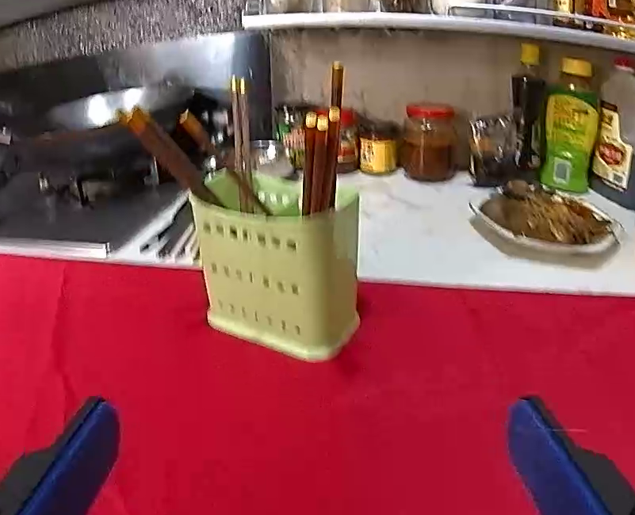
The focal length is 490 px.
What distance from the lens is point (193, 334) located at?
0.458 metres

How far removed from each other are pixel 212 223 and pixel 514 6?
57.9cm

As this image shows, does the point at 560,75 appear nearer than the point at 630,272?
No

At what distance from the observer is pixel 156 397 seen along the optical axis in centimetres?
38.2

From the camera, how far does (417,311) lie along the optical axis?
0.484m

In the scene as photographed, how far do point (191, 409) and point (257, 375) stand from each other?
0.065 metres

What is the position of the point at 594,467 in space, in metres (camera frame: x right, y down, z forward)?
(0.054, 0.040, 0.077)

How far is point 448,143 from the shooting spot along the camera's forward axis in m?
0.803

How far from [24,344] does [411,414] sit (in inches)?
15.28

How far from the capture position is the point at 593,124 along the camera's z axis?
73.0 centimetres

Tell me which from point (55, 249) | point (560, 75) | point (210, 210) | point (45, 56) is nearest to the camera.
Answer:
point (210, 210)

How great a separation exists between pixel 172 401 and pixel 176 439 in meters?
0.042

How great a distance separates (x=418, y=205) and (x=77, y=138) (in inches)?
20.64

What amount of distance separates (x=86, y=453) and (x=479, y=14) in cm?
76.4

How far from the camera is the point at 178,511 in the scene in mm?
284

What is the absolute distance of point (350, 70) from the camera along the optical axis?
84.9cm

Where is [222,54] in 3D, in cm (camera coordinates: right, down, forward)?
(-18.1, -39.0, 86.9)

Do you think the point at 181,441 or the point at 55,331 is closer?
the point at 181,441

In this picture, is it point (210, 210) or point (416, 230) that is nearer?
point (210, 210)

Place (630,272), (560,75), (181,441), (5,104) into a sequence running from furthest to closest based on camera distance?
(5,104) → (560,75) → (630,272) → (181,441)

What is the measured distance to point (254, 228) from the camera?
392 mm

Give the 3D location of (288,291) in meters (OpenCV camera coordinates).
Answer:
(-0.024, 0.028, 0.405)

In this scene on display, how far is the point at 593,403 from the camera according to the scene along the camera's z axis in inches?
13.79
